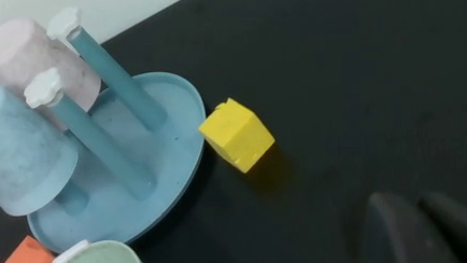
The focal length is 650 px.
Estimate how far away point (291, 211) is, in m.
0.366
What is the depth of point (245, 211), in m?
0.383
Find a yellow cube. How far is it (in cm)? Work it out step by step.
Position in the image: (232, 129)
Edge pixels: (213, 111), (260, 157)
Size in pixels = √((260 - 213)² + (157 - 111)²) = 66 px
True size ≈ 4.0 cm
Distance from the camera = focal length × true size / size in pixels = 650 × 4.0 / 66 = 39.4 cm
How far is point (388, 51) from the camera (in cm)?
40.4
